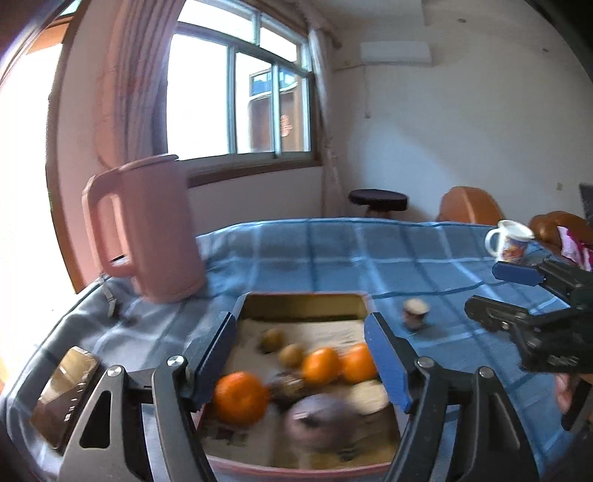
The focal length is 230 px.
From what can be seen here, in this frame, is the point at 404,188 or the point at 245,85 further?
the point at 404,188

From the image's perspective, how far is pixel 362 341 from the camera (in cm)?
24.6

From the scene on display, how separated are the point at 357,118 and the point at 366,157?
492 millimetres

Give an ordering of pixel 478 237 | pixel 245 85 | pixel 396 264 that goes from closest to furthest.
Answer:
1. pixel 396 264
2. pixel 478 237
3. pixel 245 85

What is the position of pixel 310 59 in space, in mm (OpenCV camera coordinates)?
(125, -2127, 1794)

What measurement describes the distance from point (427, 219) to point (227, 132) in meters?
2.255

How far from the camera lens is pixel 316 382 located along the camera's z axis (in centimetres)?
18.5

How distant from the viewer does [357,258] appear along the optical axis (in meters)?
0.416

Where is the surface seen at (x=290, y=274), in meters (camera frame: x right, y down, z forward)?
(-0.015, 0.032, 0.393)

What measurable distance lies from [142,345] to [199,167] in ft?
3.894

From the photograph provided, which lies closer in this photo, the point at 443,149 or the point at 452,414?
the point at 452,414

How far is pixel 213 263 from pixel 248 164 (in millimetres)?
1261

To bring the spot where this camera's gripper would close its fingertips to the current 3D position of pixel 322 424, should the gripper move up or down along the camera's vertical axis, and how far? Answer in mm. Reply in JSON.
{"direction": "down", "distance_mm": 78}

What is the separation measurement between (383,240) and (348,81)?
2624 mm

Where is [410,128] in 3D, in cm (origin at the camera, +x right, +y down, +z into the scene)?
(123.1, -139.9, 200.3)

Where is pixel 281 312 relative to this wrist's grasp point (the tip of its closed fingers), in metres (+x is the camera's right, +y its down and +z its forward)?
(-0.022, 0.037, 0.151)

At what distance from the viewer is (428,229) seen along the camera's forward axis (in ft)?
1.519

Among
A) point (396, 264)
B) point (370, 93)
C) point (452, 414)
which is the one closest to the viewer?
point (452, 414)

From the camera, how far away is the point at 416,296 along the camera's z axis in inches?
12.57

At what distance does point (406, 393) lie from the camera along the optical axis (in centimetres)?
6.3

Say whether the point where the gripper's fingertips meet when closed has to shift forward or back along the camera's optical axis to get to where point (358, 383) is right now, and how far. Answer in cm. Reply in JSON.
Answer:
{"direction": "forward", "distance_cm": 5.6}

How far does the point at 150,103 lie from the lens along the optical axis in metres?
0.646

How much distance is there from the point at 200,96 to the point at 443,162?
2.366m

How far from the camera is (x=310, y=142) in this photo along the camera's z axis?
2.206 m

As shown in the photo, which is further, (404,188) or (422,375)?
(404,188)

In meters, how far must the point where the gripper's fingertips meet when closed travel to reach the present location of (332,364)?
0.093

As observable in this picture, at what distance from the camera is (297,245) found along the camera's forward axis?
0.441 m
